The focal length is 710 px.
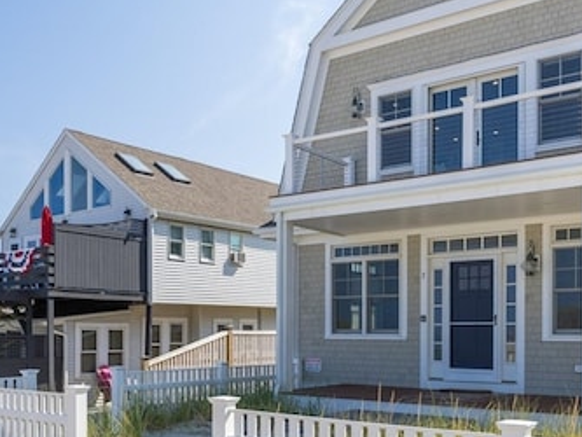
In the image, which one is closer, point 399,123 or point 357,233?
point 399,123

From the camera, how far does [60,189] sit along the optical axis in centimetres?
2168

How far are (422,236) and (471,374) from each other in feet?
7.59

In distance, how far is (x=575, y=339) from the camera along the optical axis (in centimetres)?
1022

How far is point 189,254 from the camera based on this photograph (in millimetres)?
20878

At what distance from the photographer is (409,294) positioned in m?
11.8

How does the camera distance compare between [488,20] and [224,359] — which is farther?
[224,359]

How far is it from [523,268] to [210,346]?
8645 millimetres

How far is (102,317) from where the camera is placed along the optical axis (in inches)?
814

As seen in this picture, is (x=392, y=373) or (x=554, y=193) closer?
(x=554, y=193)

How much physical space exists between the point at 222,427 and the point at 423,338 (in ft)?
21.1

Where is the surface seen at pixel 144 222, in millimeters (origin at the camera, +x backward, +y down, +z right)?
(-19344, 120, -4052)

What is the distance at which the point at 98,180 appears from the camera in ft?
67.6

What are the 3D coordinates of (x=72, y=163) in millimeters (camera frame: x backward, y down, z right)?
(-21322, -1680, -6672)

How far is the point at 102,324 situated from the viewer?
811 inches

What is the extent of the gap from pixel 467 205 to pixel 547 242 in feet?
5.26

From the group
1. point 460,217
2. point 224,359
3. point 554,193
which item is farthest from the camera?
point 224,359

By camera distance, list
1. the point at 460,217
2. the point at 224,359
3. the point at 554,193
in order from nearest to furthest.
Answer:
1. the point at 554,193
2. the point at 460,217
3. the point at 224,359

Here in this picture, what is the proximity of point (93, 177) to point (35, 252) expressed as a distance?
5.98 m

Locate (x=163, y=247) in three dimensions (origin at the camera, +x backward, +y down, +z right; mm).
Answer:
(-19836, 813, -3608)

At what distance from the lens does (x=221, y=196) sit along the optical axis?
78.5 feet

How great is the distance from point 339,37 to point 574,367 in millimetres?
6769

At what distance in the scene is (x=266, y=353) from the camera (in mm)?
18974
